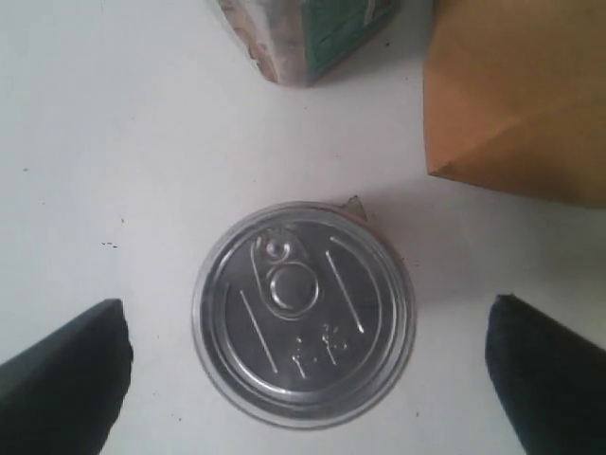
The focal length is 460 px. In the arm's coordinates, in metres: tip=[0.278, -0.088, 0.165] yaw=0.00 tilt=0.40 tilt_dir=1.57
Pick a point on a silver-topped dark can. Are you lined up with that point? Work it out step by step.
Silver-topped dark can: at (303, 316)
Where the gripper would land: (306, 307)
Offset right in the image ≈ -0.001 m
Offset up in the image ≈ -0.003 m
Image right, in the arm's axes = (cos(yaw), sin(yaw)) = (cos(0.00), sin(0.00)) = (1.000, 0.000)
Image up, in the arm's axes = (-sin(yaw), cos(yaw)) = (0.000, 1.000)
Move = offset right × image right + offset up × image up = -0.001 × (1.000, 0.000) + (-0.003) × (0.000, 1.000) = (-0.001, -0.003) m
New position = tip + move = (0.278, -0.088) + (-0.001, -0.003) = (0.277, -0.091) m
Distance to move = √((-0.001)² + (-0.003)²) = 0.003 m
Lined up (within 0.02 m)? 0.003 < 0.02, so yes
